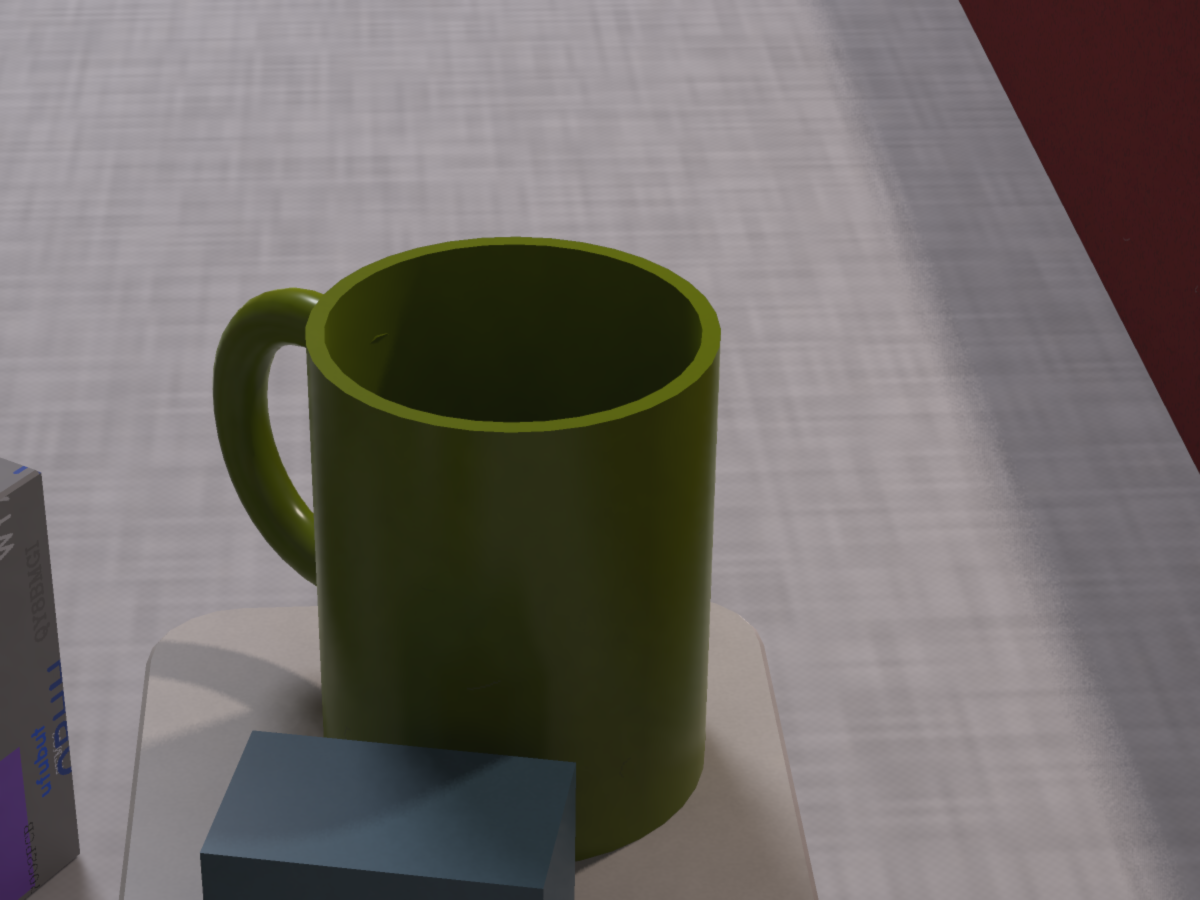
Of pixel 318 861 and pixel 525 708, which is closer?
pixel 318 861

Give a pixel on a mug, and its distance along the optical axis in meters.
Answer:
(501, 524), 0.434 meters

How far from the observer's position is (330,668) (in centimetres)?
47.1

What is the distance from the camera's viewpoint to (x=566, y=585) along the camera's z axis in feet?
1.45

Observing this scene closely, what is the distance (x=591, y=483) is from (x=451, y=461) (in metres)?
0.02

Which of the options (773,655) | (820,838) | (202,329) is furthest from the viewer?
(202,329)

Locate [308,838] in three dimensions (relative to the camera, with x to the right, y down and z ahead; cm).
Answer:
(-4.4, 5.8, 42.5)

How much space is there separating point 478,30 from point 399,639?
0.59m

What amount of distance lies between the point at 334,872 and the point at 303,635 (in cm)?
11.1

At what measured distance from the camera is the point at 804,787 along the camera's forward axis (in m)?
0.63

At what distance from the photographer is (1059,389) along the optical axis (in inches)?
31.00

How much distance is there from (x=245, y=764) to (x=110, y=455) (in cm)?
32.2

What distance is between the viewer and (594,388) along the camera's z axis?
49.1 cm

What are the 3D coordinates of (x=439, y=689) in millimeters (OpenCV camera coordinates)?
(-26, 38, 452)

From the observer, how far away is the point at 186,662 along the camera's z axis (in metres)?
0.52

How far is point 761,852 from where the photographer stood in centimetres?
47.2

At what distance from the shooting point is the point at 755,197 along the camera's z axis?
892 millimetres

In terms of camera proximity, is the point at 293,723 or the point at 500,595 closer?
the point at 500,595
